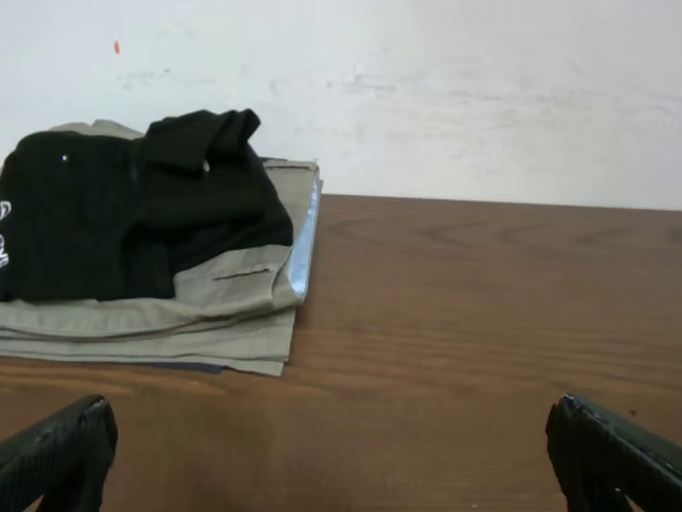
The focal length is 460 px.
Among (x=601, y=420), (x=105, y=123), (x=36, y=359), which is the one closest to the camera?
(x=601, y=420)

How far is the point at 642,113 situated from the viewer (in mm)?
580

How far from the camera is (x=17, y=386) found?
0.978ft

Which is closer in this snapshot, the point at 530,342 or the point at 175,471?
the point at 175,471

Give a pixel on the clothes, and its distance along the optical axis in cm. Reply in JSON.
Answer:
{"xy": [120, 214], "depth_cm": 33.2}

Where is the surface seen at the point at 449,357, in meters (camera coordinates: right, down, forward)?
(0.085, 0.080, 0.363)

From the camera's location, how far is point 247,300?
1.035 feet

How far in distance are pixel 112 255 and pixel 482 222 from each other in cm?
42.9

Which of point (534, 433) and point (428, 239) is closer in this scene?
point (534, 433)

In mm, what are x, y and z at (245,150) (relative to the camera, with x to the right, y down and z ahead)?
(-86, -95, 412)

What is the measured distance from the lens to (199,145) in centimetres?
38.6

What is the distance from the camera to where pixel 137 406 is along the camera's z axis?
295 mm

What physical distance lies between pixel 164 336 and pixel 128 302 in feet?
0.110

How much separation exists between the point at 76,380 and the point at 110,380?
2.2cm

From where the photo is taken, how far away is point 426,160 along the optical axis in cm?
59.4

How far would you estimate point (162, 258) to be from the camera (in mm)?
330

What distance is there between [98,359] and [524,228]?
0.487m

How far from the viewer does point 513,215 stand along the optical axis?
60.8cm

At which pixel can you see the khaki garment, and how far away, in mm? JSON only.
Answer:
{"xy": [90, 320], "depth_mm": 309}
